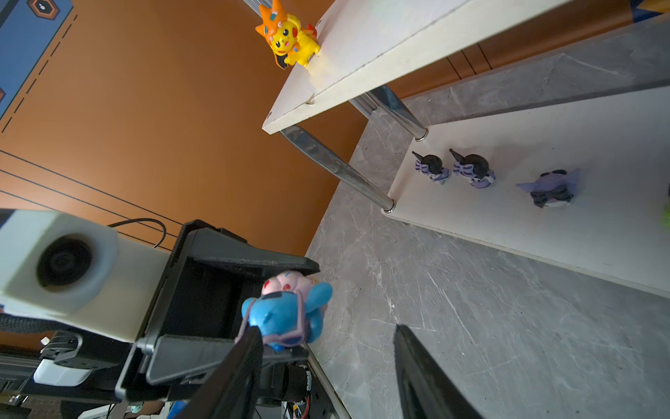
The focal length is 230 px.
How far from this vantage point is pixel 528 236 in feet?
0.91

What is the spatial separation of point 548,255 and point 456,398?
287mm

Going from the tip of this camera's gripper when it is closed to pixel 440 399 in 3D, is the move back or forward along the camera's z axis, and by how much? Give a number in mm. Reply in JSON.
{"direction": "back", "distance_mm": 35}

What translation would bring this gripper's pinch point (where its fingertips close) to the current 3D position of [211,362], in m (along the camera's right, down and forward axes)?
(-0.058, 0.022, 0.021)

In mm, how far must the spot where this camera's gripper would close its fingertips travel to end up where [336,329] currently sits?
500

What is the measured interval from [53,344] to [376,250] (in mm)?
494

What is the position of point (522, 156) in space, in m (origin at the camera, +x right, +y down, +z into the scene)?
(0.266, -0.061, 0.321)

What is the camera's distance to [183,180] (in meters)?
0.65

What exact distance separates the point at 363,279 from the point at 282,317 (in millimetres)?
466

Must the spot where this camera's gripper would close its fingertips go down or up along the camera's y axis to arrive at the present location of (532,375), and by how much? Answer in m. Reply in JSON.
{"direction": "down", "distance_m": 0.135}

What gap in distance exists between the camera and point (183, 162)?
64.3 centimetres

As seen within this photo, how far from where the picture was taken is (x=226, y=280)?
0.17m

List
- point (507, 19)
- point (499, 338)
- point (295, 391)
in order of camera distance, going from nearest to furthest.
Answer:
point (507, 19)
point (499, 338)
point (295, 391)

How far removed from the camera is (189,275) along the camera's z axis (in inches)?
5.83

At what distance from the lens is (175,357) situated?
11.9 centimetres

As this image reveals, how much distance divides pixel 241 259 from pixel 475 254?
0.38m

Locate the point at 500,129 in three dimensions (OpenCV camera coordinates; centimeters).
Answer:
(26.8, -10.9, 36.4)

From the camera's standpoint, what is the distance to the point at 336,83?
15.8cm

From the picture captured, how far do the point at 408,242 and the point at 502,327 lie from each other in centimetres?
20.4

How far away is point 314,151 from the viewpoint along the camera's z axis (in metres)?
0.38

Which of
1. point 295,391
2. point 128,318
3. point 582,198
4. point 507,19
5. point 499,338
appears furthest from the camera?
point 295,391

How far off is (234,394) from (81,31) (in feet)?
2.63

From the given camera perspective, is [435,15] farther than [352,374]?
No

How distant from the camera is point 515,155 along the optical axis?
1.079ft

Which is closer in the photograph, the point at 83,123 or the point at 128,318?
the point at 128,318

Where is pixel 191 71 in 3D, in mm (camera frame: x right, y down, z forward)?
(-360, -328, 621)

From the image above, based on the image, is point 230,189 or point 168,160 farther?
point 230,189
